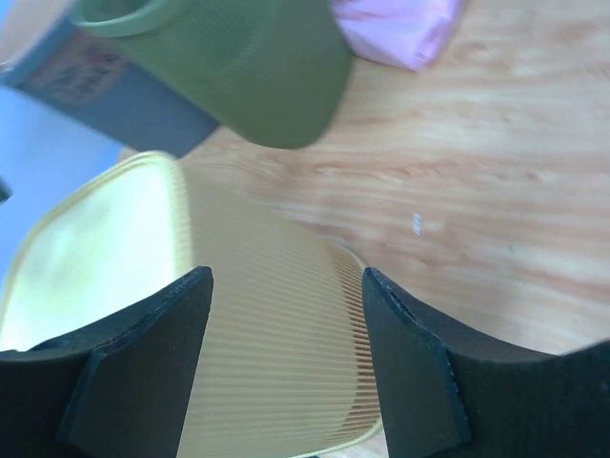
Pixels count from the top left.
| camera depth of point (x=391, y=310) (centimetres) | 10.2 |
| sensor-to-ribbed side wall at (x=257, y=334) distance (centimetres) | 22.9 |
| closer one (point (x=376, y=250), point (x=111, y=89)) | point (x=376, y=250) |
